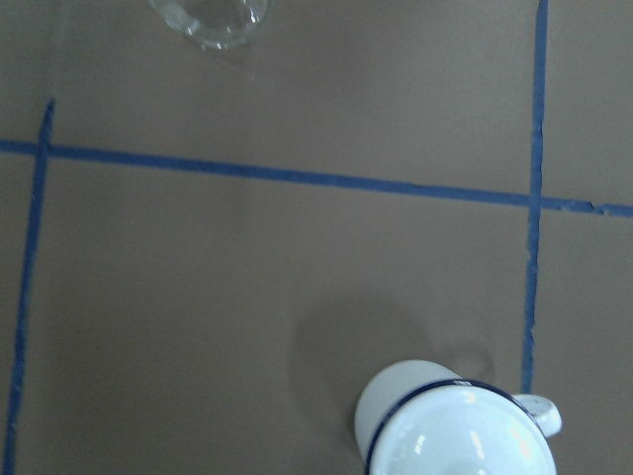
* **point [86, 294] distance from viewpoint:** 37.1 centimeters
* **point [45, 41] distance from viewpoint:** 39.3 centimeters
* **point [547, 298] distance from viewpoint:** 40.7 centimeters
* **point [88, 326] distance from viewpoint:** 36.9 centimeters
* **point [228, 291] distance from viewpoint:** 37.4 centimeters
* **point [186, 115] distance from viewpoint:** 38.6 centimeters
